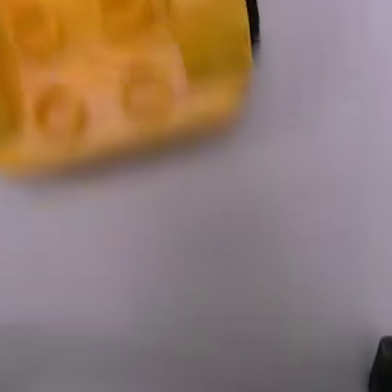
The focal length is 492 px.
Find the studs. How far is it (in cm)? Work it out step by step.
Location: (145, 91)
Edges: (147, 64), (147, 121)
Size in the image = 121 - 64 = 57 px
Real size ≈ 1.0 cm
Distance from the camera = focal length · real size / size in the image = 492 · 1.0 / 57 = 8.6 cm
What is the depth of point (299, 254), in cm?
10.2
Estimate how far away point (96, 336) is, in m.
0.106
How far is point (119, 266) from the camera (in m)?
0.106
